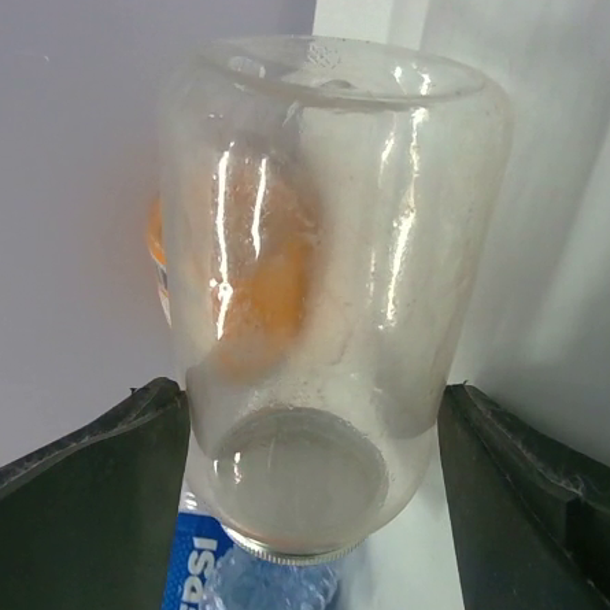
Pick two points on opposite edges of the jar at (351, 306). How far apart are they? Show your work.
True size ≈ 6.5 cm
Endpoints: (173, 264), (458, 332)
Apparent size = √((458 - 173)² + (332 - 264)²) = 293 px
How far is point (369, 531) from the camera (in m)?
0.139
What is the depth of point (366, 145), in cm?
10.5
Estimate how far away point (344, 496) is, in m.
0.133
